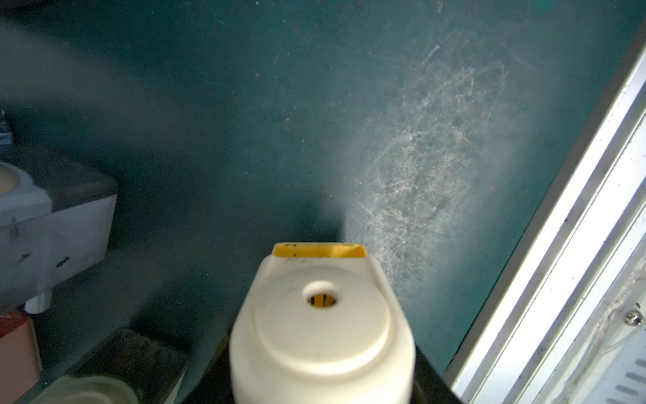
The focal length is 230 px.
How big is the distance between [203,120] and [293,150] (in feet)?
0.186

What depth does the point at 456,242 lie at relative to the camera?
0.483 ft

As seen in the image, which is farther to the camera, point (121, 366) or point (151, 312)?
point (151, 312)

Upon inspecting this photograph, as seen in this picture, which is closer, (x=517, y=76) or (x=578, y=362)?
(x=517, y=76)

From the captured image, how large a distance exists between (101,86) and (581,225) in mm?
304

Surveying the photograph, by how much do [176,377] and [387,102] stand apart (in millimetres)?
215

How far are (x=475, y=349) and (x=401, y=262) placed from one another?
0.086m

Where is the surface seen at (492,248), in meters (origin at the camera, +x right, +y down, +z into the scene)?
(0.114, 0.033, 0.148)

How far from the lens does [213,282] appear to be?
0.512 feet

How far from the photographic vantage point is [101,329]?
16.6cm

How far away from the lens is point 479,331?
160mm

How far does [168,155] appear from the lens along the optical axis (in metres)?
0.140

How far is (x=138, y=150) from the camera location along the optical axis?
140 mm

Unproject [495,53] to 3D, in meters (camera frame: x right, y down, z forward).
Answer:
(0.098, -0.073, 0.125)

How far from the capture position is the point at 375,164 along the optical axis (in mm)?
138

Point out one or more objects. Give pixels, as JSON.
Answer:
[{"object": "sharpener", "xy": [321, 328]}]

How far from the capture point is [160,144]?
139 mm
